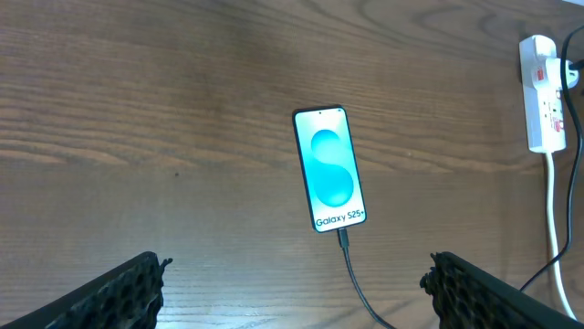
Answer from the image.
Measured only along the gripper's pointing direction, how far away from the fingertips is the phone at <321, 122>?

~30.5 centimetres.

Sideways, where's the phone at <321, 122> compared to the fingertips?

Right 3.6 centimetres.

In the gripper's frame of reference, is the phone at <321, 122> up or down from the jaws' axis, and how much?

Down 5.1 centimetres.

